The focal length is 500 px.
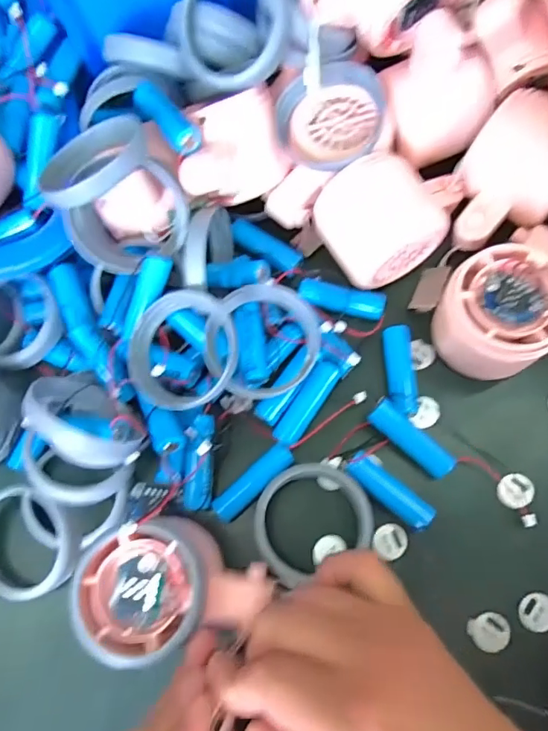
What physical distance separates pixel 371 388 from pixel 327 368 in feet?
0.093

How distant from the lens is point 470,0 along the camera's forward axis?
251 mm

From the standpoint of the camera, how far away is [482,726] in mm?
160

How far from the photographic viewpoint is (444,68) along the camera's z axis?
0.846 ft

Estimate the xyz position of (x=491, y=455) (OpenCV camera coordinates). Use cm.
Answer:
(11.6, 4.8, 26.5)

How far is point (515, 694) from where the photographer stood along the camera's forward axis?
0.760 feet

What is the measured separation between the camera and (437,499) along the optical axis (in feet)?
0.854

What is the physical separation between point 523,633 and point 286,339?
0.613 feet

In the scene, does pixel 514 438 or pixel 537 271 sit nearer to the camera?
pixel 537 271

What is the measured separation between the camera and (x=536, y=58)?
263 millimetres

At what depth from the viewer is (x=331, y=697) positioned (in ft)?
0.484

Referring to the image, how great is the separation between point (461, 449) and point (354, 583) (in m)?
0.107

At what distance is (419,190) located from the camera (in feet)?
0.868

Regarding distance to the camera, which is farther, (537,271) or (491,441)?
(491,441)

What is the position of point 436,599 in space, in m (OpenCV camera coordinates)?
(0.081, 0.116, 0.246)

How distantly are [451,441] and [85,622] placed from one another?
19.7 centimetres

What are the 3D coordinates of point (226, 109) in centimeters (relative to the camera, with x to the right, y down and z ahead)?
(-2.5, -13.4, 26.0)

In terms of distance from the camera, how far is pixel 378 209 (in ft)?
0.863

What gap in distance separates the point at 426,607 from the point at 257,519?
0.307 ft

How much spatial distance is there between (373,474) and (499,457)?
0.224ft
